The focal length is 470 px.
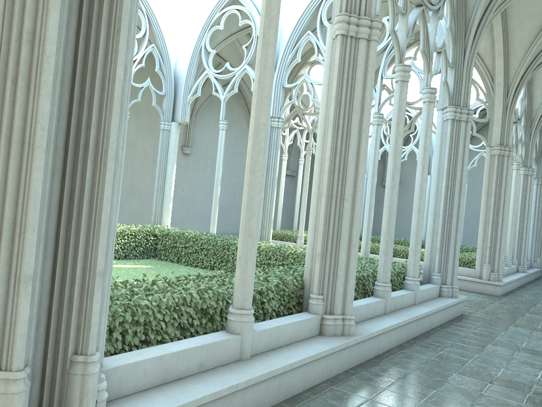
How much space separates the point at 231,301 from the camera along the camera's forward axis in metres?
4.65

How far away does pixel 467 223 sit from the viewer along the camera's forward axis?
83.7 ft

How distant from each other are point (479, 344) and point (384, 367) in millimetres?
2388

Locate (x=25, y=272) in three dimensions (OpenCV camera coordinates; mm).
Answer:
(-1235, 345, 2363)

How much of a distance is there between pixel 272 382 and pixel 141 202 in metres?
15.7

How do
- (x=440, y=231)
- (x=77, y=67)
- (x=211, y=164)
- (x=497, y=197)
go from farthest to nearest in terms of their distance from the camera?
(x=211, y=164)
(x=497, y=197)
(x=440, y=231)
(x=77, y=67)

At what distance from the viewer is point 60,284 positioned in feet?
8.86

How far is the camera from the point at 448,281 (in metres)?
9.17

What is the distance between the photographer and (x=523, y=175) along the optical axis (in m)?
16.6

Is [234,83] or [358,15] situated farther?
[234,83]

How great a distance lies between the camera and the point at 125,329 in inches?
154

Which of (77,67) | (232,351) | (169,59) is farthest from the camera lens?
(169,59)

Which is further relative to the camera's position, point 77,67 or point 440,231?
point 440,231

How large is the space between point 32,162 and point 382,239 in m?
5.53

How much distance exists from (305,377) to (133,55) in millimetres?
3299

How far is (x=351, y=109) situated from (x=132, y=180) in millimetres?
14436

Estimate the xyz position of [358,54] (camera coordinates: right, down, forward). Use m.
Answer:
(1.02, -1.74, 5.49)

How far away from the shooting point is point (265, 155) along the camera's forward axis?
14.2 ft

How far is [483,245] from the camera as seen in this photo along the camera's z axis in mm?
13088

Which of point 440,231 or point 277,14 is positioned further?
point 440,231

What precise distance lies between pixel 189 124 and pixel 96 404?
18.4 meters

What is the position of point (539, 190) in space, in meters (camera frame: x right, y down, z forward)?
(11.09, -0.54, 19.42)

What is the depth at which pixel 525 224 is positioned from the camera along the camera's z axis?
1664cm
